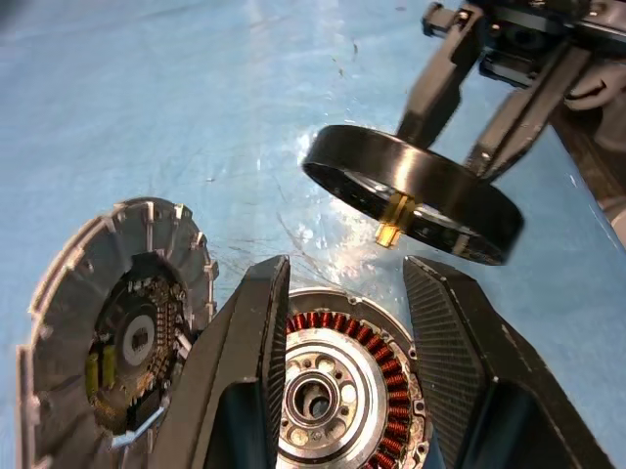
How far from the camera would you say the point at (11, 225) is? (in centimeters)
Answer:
30.5
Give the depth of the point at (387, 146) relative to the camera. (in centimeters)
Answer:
11.6
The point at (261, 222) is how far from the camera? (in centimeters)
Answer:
25.8
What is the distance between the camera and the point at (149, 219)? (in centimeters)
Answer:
10.6
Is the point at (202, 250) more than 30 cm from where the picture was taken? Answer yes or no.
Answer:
no
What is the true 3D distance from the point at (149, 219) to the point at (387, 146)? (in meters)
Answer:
0.072
